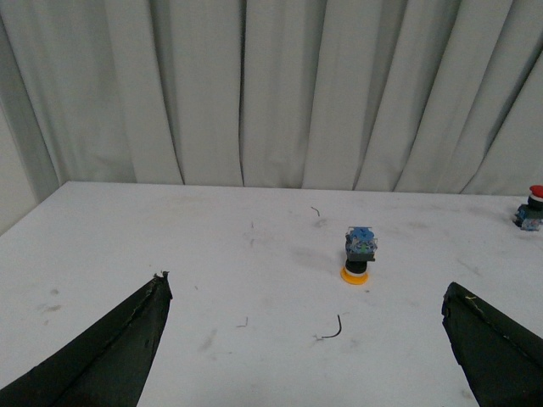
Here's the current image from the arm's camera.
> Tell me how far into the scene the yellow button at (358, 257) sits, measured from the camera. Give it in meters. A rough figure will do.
0.44
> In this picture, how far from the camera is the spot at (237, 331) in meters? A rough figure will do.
0.39
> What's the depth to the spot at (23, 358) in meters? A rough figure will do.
0.35
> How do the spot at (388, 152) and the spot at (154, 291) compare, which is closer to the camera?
spot at (154, 291)
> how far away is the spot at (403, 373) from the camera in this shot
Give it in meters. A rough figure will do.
0.35
